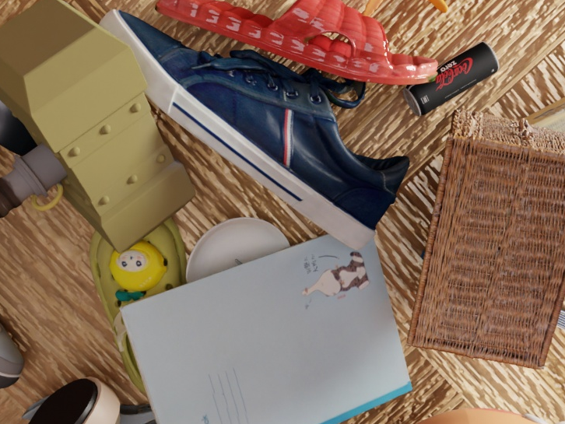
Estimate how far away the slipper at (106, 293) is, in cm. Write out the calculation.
Opposite edges: (113, 248), (139, 391)
Actual size across the view ≈ 13.5 cm
Apparent size = sqrt((139 - 113)^2 + (391 - 248)^2) = 145 px
Focal length ≈ 710 px
Depth = focal length * actual size / apparent size = 710 * 13.5 / 145 = 66.1 cm
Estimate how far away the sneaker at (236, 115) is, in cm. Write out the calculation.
Opposite edges: (107, 12), (385, 213)
Actual size across the view ≈ 29.1 cm
Apparent size = sqrt((385 - 107)^2 + (213 - 12)^2) = 343 px
Depth = focal length * actual size / apparent size = 710 * 29.1 / 343 = 60.2 cm
